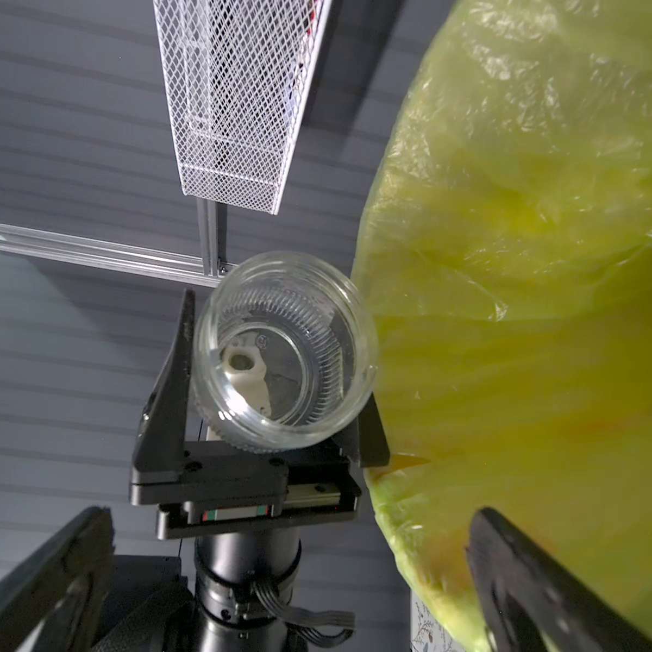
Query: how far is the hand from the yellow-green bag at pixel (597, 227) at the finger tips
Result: The fingertips are 9.7 inches from the yellow-green bag.
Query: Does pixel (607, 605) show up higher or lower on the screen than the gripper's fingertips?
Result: In the photo, pixel (607, 605) appears lower than the gripper's fingertips.
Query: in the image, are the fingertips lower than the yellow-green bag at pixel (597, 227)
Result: Yes.
